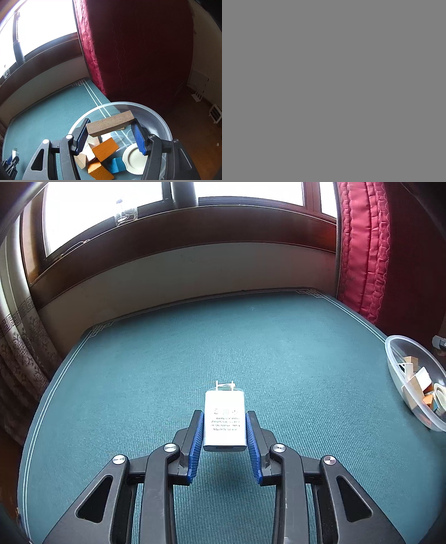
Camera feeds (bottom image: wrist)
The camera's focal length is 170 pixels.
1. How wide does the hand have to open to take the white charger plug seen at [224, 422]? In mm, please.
Roughly 28 mm
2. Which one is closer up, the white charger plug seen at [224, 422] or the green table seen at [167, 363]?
The white charger plug
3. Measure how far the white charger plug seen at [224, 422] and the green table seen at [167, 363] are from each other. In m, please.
Roughly 0.163 m
